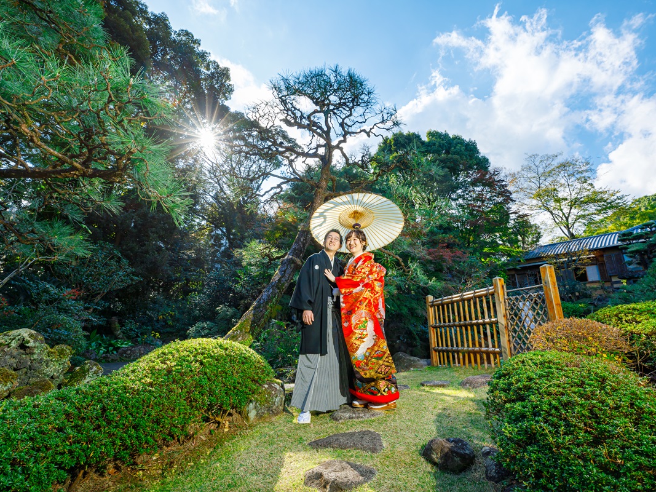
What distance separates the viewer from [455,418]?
290 cm

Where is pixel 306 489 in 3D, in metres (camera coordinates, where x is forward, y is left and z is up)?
(1.92, 0.13, -1.44)

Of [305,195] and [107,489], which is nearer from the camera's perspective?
[107,489]

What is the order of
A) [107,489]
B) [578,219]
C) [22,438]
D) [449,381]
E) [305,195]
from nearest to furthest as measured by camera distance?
[22,438] → [107,489] → [449,381] → [305,195] → [578,219]

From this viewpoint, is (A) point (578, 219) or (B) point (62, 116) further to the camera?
(A) point (578, 219)

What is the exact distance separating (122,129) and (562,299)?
12.9 meters

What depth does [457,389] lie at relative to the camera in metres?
3.98

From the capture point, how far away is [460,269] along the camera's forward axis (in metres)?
9.14

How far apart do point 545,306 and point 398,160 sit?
4.05 m

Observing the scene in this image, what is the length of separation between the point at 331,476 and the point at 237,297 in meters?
7.99

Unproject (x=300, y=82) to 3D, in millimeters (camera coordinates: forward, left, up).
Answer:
(5536, 454, 2783)

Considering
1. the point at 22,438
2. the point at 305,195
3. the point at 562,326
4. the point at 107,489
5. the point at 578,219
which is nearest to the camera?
the point at 22,438

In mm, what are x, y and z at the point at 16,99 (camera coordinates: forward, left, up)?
(2125, 1988, 938)

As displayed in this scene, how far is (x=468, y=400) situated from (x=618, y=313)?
73.5 inches

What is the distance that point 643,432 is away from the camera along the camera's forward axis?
1.26 meters

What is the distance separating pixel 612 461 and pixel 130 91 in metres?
3.31

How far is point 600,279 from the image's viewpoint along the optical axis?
15800 millimetres

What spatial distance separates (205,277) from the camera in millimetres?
11004

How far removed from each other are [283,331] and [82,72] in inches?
200

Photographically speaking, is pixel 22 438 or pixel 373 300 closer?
pixel 22 438

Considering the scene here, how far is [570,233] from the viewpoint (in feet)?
61.8

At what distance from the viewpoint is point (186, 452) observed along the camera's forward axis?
7.91ft

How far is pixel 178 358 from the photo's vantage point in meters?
2.59
